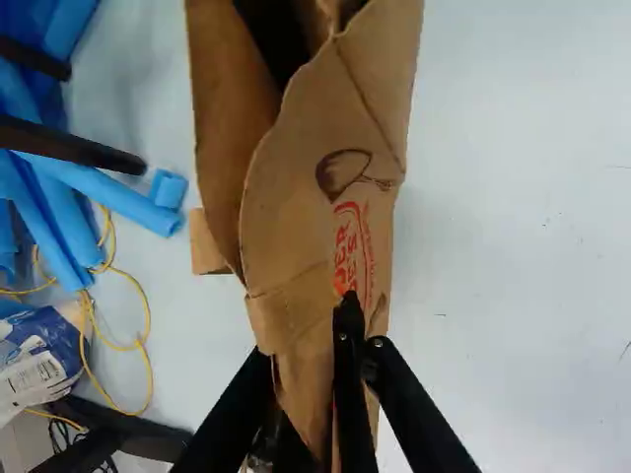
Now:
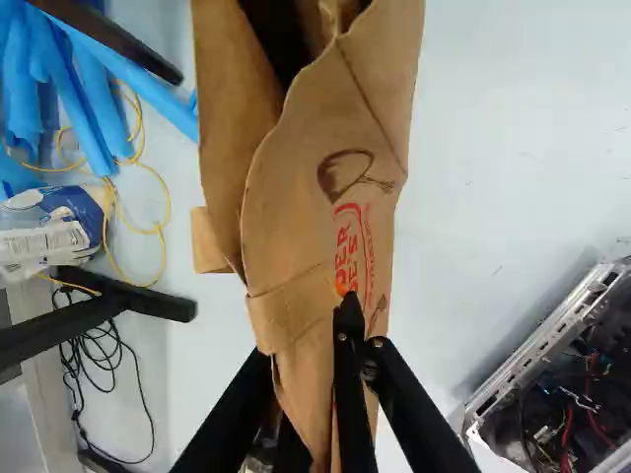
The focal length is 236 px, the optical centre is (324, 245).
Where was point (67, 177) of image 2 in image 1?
[48, 296]
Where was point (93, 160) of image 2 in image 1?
[61, 275]
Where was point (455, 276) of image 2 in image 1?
[560, 364]
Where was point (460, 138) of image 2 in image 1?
[512, 161]
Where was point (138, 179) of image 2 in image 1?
[114, 286]
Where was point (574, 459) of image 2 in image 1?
out of view
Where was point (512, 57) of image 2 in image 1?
[554, 40]
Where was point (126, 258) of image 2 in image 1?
[112, 381]
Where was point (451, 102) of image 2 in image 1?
[483, 118]
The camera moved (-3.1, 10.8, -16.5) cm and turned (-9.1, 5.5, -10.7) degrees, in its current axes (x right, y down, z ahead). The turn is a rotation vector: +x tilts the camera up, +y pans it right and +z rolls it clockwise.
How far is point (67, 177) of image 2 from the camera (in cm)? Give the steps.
In image 1: (48, 296)
Lens distortion: too large to triangulate
Estimated depth ≈ 74.0 cm
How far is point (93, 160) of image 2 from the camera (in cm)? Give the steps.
In image 1: (61, 275)
Lens distortion: too large to triangulate
Estimated depth ≈ 66.5 cm
